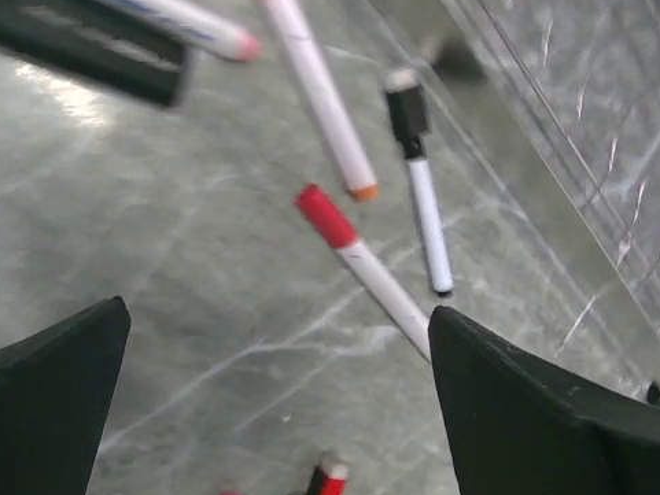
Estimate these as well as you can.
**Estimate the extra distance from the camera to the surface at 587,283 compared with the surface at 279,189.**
110 millimeters.

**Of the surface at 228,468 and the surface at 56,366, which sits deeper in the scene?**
The surface at 228,468 is further.

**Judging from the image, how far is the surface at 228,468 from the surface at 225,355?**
It's about 52 millimeters.

